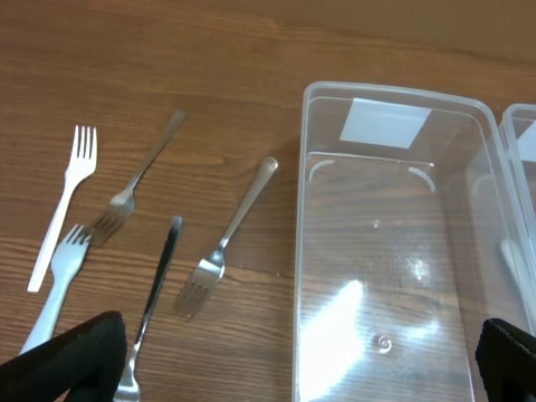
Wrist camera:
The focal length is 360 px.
**Question:** Scanning sideways across the image, starting from which edge, left or right, would the slim white plastic handle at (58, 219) turn up sooner?
**Answer:** left

**Question:** If the gripper needs to reach the slim white plastic handle, does it go left or right from the camera's viewpoint?
**Answer:** left

